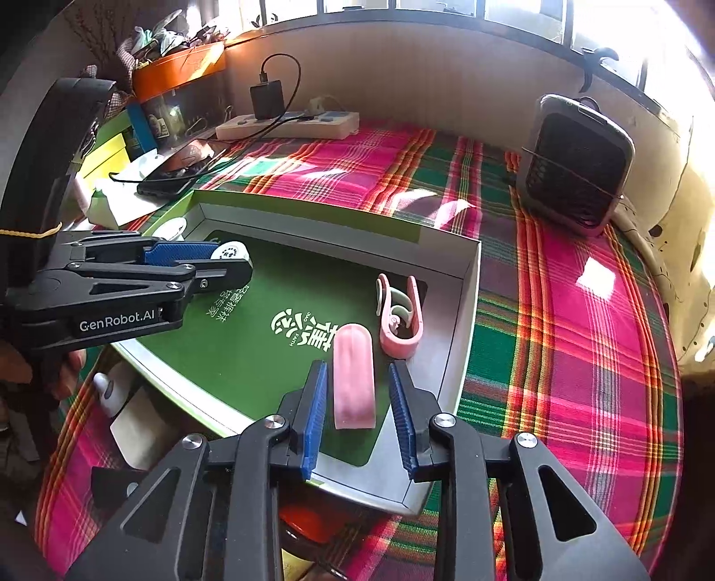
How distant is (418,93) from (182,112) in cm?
47.9

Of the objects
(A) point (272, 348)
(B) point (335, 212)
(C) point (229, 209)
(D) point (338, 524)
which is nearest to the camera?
(D) point (338, 524)

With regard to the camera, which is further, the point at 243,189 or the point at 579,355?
the point at 243,189

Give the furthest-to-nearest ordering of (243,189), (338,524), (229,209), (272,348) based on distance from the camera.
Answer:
1. (243,189)
2. (229,209)
3. (272,348)
4. (338,524)

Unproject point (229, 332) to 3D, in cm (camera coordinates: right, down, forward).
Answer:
(-7.8, 2.0, 15.7)

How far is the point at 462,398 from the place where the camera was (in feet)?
0.43

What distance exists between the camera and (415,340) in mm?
132

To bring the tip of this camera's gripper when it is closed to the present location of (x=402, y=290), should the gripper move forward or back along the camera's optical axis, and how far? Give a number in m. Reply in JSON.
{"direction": "forward", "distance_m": 0.043}

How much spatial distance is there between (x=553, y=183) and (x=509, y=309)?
0.16 m

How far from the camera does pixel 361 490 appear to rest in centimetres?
10.5

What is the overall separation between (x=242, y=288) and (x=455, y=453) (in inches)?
6.43

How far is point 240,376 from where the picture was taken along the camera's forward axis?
0.459ft

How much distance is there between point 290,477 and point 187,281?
99 millimetres

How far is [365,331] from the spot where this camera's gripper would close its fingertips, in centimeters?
2.2

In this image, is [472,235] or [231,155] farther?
[231,155]

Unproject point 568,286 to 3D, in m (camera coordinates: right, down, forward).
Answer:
(0.176, -0.011, 0.178)

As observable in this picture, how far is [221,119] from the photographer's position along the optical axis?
0.50m

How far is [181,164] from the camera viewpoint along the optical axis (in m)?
0.29

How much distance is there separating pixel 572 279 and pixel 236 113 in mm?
725

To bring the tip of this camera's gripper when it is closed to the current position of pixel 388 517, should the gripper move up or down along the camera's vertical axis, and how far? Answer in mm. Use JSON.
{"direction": "down", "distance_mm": 63}

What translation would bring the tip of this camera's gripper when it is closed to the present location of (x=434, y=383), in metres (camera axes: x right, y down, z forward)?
(0.040, 0.007, 0.007)

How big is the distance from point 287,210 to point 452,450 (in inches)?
7.11

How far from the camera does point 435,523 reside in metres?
0.09

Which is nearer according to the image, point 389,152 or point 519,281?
point 519,281

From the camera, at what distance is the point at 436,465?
2.53 inches

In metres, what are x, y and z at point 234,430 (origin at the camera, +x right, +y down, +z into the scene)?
(-0.062, 0.067, 0.121)

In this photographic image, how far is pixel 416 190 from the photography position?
0.827ft
